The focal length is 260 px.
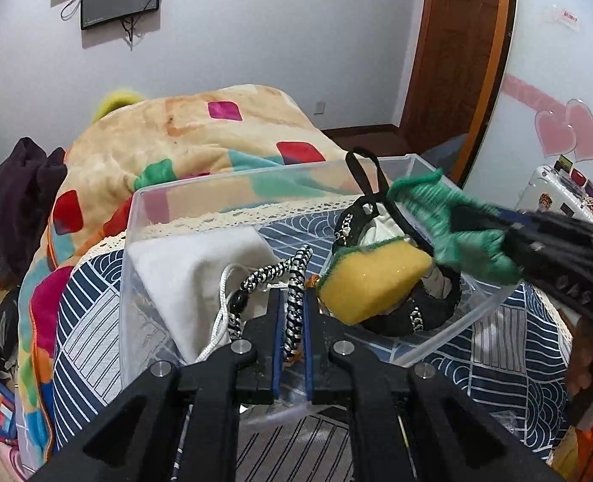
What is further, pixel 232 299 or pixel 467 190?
pixel 467 190

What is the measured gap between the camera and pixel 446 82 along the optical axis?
1460 millimetres

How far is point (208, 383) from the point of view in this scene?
2.52 inches

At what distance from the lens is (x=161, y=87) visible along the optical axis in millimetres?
1049

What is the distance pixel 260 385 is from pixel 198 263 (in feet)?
0.212

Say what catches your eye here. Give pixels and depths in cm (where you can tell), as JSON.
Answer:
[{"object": "clear plastic bin", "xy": [147, 211]}, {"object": "black bag", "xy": [415, 317], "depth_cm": 15.2}, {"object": "white cloth", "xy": [193, 266], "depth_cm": 11.2}, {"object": "blue-and-white patterned bedspread", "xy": [488, 363], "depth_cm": 15.5}, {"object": "white suitcase", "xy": [564, 193]}, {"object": "glove", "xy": [445, 219], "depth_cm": 14.3}]

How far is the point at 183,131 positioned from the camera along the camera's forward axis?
1.677 ft

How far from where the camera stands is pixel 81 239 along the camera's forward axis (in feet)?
1.248

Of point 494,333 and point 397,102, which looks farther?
point 397,102

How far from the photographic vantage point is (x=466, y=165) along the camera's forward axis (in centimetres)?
107.9

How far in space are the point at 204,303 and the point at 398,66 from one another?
2.328 m

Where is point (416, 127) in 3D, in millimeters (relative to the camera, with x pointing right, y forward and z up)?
(1020, 1901, 955)

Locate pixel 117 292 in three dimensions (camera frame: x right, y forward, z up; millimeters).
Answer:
(-146, 175, -44)

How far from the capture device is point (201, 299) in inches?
4.42

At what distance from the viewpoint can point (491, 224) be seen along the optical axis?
0.118m

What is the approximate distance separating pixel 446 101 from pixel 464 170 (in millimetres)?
868

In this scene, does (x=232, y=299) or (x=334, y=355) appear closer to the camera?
(x=334, y=355)

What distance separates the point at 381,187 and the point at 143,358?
0.701 feet
